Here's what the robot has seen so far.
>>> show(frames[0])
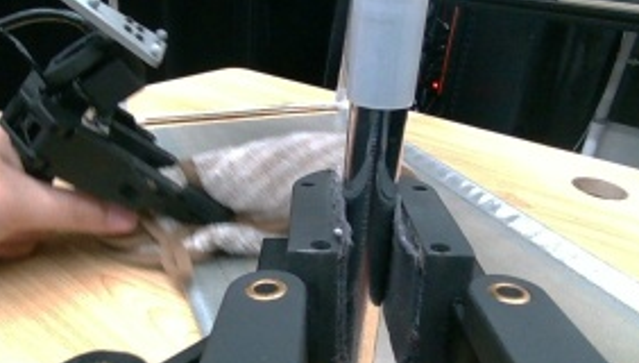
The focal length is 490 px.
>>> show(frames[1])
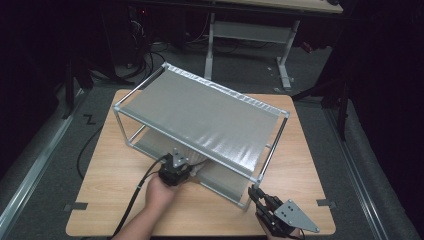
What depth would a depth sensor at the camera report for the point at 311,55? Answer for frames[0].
about 161.2 centimeters
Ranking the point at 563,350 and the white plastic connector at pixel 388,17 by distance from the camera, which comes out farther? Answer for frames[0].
the white plastic connector at pixel 388,17
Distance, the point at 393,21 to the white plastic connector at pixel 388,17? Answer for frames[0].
about 0.1 centimeters
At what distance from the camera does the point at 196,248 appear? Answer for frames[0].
about 30.7 centimeters
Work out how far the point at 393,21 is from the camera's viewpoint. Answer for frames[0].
about 8.0 centimeters
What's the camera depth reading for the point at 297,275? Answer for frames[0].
about 7.9 centimeters
